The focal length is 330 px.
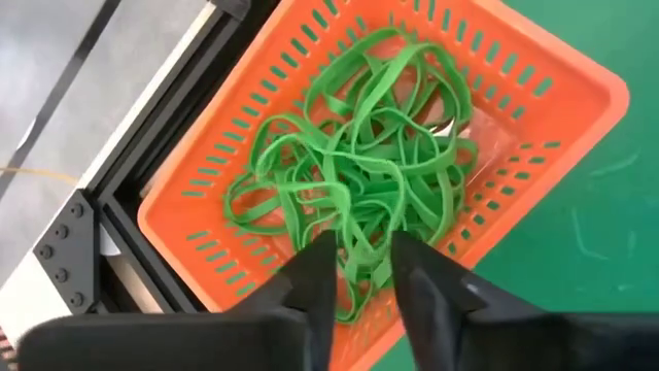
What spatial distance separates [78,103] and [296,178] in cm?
145.5

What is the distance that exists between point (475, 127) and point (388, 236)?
0.208 ft

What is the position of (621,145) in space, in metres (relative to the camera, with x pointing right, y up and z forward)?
(0.125, 0.019, 0.143)

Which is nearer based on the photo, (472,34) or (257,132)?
(472,34)

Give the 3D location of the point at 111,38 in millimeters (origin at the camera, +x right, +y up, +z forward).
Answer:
(-786, 534, 1173)

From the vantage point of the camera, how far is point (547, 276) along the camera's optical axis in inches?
5.96

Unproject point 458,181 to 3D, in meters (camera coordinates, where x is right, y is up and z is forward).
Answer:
(0.052, 0.003, 0.137)

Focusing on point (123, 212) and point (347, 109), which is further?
point (123, 212)

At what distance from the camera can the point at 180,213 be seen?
16.1 centimetres

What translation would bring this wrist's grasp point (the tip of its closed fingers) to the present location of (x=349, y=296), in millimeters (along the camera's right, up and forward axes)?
(-2, -30, 42)

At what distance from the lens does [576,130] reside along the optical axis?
0.102m

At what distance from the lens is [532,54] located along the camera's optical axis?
4.17 inches

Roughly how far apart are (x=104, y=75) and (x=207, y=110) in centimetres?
134.5

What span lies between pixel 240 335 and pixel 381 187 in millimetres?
109

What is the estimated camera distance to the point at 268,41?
0.438 feet

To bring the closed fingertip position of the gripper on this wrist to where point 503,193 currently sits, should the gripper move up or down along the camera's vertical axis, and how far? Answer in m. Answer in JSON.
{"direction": "up", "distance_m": 0.018}

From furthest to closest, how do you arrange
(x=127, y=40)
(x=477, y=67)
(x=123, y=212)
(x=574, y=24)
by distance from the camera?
(x=127, y=40) > (x=123, y=212) > (x=574, y=24) > (x=477, y=67)

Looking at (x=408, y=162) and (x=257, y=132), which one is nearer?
(x=408, y=162)

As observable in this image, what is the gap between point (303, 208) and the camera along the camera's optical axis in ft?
0.531

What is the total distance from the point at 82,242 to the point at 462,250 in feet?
0.766

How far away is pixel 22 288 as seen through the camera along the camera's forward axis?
0.258 m

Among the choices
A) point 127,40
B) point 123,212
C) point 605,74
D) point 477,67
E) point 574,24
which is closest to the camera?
point 605,74

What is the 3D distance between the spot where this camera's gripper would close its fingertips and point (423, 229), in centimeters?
3.6

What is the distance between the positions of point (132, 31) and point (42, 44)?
0.500 meters

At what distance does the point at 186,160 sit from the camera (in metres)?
0.148

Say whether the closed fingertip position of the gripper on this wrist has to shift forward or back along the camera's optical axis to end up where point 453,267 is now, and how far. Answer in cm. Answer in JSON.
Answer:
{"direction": "back", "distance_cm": 3.2}

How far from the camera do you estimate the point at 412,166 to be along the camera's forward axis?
0.412ft
